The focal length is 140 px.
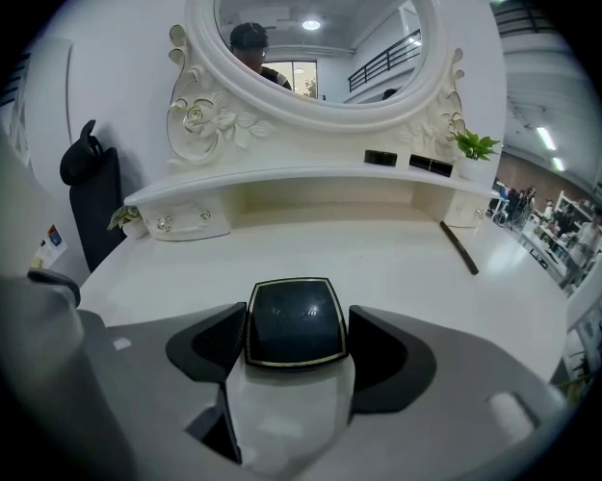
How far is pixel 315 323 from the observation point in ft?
0.323

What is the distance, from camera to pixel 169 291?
125 mm

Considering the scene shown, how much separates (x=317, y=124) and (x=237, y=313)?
0.906 feet

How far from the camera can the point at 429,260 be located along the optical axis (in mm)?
153

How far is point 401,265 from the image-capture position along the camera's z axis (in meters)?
0.150

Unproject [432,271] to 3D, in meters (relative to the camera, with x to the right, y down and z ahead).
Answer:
(0.157, 0.038, 0.138)

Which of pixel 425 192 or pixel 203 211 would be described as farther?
pixel 425 192

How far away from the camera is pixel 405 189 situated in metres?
0.280

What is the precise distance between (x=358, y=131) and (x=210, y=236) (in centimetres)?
30.3

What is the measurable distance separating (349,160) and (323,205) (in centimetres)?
10.1

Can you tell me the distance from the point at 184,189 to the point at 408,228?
0.331 metres

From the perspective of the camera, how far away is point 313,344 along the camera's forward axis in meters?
0.089

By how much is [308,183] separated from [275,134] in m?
0.108

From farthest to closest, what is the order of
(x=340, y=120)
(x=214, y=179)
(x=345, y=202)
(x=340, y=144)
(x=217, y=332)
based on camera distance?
(x=345, y=202), (x=340, y=144), (x=340, y=120), (x=214, y=179), (x=217, y=332)

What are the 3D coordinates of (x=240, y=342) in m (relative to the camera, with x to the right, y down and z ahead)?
(-0.044, 0.076, 0.091)

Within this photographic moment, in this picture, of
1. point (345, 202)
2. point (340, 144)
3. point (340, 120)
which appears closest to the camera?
point (340, 120)

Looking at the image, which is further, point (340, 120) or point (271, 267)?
point (340, 120)

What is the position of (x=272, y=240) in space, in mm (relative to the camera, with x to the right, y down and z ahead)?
(-40, -1, 197)

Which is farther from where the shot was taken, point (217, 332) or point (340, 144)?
point (340, 144)

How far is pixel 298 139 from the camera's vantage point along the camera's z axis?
0.227 metres

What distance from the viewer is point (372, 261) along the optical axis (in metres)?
0.159

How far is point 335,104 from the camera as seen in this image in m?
0.182

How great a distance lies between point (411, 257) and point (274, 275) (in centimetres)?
16.9
